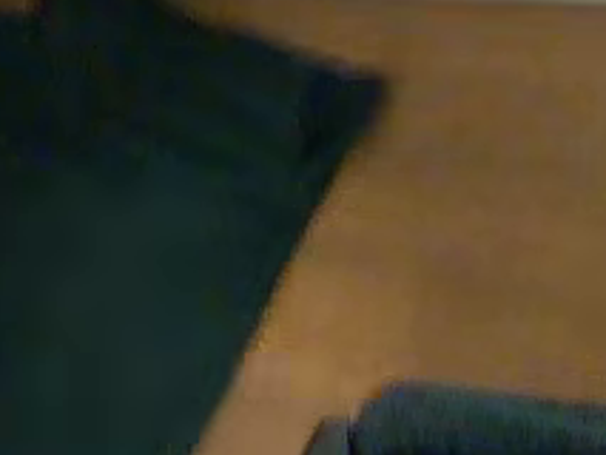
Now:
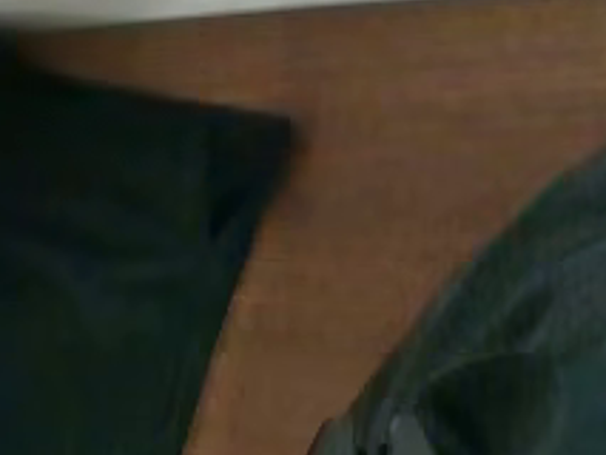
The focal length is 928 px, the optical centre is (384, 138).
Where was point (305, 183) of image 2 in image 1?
[388, 130]
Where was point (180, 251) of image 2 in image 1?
[273, 171]
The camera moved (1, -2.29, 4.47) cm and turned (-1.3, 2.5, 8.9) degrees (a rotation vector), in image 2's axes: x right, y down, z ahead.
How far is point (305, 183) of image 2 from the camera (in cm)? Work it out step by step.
In image 1: (388, 130)
Lens distortion: small
With the camera's turn undone = (388, 130) rotated by (1.3, -2.5, -8.9) degrees = (345, 112)
Disparity in y = 112 − 183 = -71 px
Pixels from centre = 112 − 138 = -26 px
Depth = (focal length × move down − pixels from centre × move ahead) ÷ disparity = (928 × (-2.29) − (-26) × 4.47) ÷ (-71) = (-2125.12 − (-116.22)) ÷ (-71) = -2008.9 ÷ (-71) = 28.3 cm
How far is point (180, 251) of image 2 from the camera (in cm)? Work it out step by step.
In image 1: (273, 171)
Lens distortion: small
With the camera's turn undone = (273, 171) rotated by (1.3, -2.5, -8.9) degrees = (237, 170)
Disparity in y = 170 − 251 = -81 px
Pixels from centre = 170 − 138 = 32 px
Depth = (focal length × move down − pixels from centre × move ahead) ÷ disparity = (928 × (-2.29) − 32 × 4.47) ÷ (-81) = (-2125.12 − 143.04) ÷ (-81) = -2268.16 ÷ (-81) = 28.0 cm
